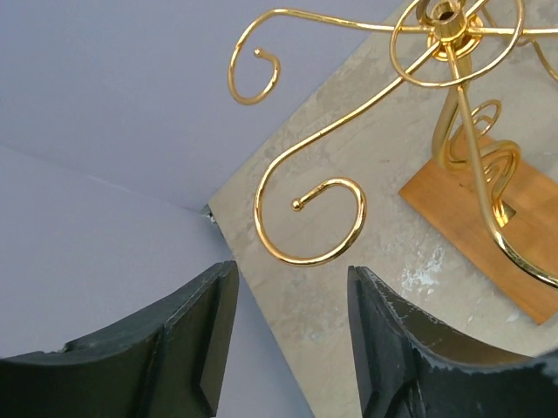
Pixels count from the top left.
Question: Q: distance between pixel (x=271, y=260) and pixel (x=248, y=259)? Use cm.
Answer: About 4.5 centimeters

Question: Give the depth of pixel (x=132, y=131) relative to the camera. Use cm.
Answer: About 53.6 centimeters

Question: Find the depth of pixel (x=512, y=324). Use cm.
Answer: About 36.9 centimeters

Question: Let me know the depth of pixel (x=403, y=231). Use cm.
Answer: About 46.5 centimeters

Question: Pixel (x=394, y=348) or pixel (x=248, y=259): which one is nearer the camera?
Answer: Pixel (x=394, y=348)

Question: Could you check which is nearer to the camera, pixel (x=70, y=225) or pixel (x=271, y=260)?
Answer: Pixel (x=70, y=225)

